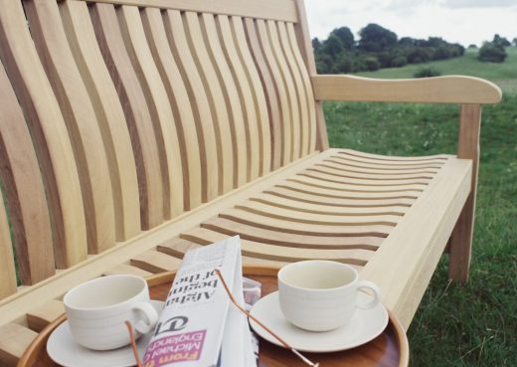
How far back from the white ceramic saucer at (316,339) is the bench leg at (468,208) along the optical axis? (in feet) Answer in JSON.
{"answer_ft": 4.2}
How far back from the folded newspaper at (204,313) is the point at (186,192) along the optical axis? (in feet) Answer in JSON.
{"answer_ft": 2.5}
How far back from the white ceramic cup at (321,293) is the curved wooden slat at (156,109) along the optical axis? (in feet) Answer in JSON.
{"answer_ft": 2.0}
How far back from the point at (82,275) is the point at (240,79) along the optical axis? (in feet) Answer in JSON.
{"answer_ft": 1.9}
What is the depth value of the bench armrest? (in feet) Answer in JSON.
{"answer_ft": 7.6}
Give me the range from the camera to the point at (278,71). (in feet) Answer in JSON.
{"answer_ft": 7.6}
